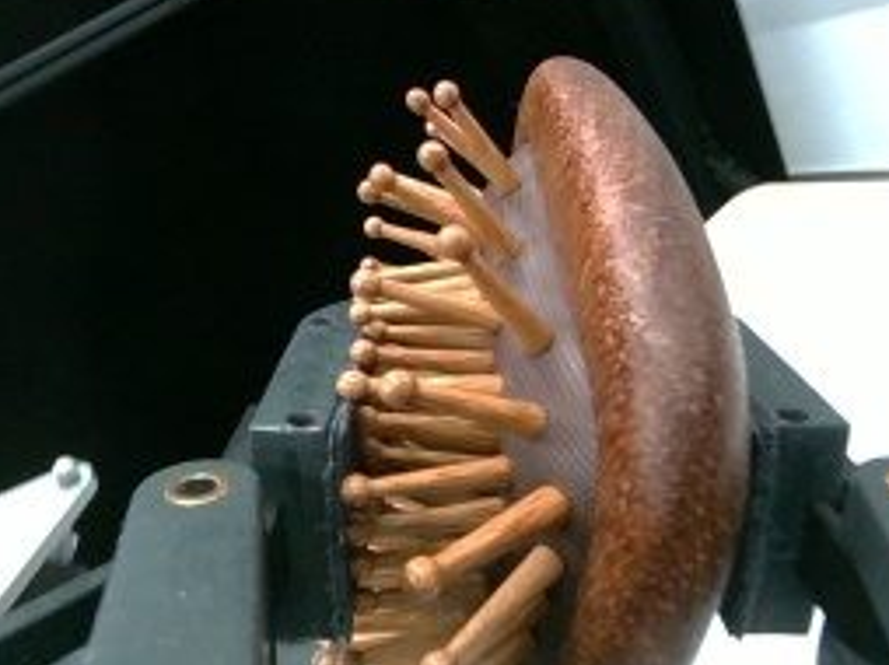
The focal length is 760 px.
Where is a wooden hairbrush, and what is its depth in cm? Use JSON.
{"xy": [540, 386], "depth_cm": 9.0}
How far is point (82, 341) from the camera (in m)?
1.146
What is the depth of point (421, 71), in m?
1.384
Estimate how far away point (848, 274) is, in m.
0.435
